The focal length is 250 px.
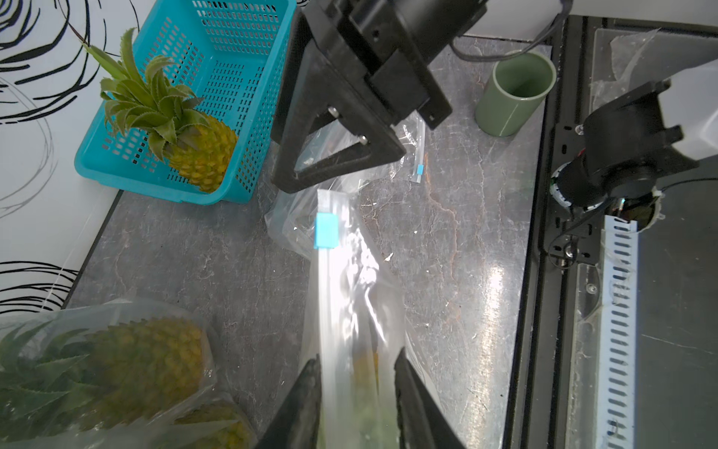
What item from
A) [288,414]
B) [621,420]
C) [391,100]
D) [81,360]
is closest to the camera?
[288,414]

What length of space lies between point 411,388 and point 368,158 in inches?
4.14

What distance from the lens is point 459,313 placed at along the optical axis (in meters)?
0.352

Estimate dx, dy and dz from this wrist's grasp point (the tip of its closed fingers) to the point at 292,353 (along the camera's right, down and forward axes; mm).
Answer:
(-93, 123, 270)

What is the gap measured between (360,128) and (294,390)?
10.6 centimetres

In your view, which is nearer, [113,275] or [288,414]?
[288,414]

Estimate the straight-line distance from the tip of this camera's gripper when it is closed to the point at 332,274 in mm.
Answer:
35

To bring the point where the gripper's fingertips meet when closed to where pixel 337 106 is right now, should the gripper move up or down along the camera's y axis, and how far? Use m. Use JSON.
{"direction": "up", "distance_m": 0.102}

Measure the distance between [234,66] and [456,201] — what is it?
1.662 ft

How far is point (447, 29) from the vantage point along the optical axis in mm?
119

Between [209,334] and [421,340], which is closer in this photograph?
[421,340]

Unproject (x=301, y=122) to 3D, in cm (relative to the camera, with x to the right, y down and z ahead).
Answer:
(-2.7, -4.8, 12.2)

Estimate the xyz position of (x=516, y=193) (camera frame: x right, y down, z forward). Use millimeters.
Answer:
(245, -48, 384)

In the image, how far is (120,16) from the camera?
450 millimetres

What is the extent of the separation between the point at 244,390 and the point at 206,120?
359 mm

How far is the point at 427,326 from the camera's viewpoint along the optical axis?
1.156 feet

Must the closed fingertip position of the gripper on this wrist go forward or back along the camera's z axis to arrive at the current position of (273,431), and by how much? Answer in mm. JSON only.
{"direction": "back", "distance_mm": 34}

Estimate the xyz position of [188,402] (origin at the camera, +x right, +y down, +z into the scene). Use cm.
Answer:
(-20.3, 19.8, 30.1)

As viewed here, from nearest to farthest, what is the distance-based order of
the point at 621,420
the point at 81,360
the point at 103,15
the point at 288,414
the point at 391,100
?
1. the point at 288,414
2. the point at 391,100
3. the point at 81,360
4. the point at 621,420
5. the point at 103,15

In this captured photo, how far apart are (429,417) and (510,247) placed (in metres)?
0.365

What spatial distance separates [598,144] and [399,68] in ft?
0.938

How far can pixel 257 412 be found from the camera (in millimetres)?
351

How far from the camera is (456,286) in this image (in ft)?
1.183

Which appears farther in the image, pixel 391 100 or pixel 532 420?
pixel 532 420

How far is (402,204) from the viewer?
1.317 ft

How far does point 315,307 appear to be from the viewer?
95 mm

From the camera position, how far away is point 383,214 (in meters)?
0.401
